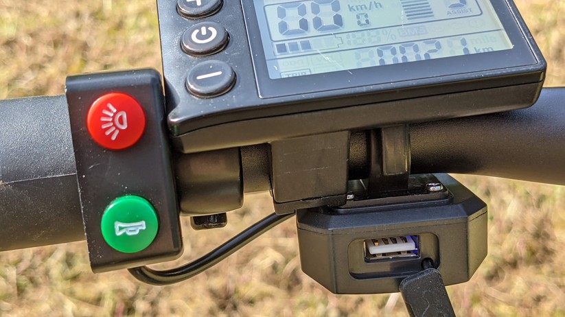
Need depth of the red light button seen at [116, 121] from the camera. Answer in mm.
223 millimeters

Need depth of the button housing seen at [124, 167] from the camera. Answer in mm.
226 millimeters

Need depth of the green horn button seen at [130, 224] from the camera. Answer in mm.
227 millimeters

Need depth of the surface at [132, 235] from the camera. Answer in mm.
229 millimeters

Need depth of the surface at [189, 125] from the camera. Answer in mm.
226 millimeters

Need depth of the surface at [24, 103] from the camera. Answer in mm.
241 millimeters

